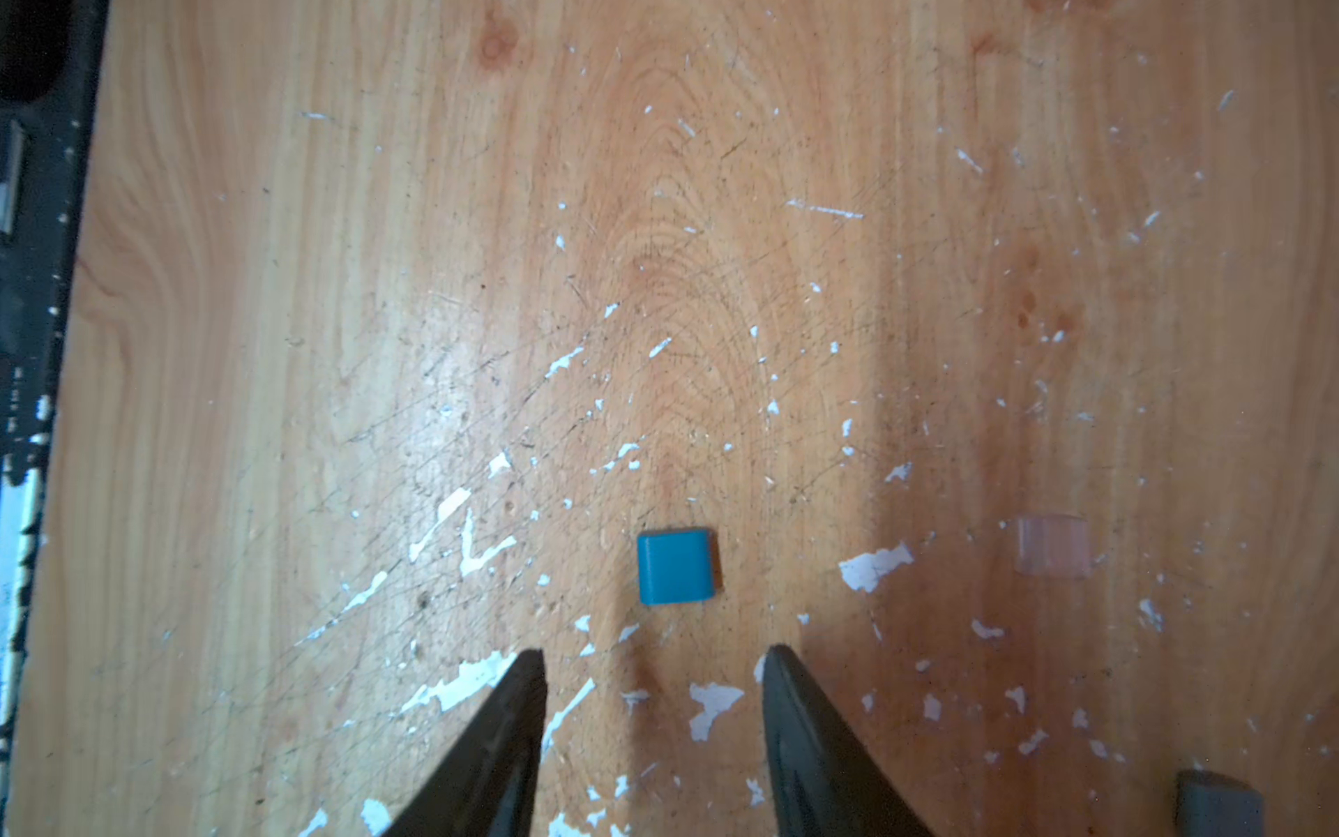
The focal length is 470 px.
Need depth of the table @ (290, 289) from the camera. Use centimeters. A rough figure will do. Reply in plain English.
Measured from the camera, the table is 13 cm away.
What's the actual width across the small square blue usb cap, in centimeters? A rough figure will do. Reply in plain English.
Side to side, the width of the small square blue usb cap is about 2 cm.
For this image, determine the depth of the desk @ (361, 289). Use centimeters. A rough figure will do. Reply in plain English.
The desk has a depth from the camera of 13 cm.
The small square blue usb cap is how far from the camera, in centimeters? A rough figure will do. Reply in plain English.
The small square blue usb cap sits 12 cm from the camera.
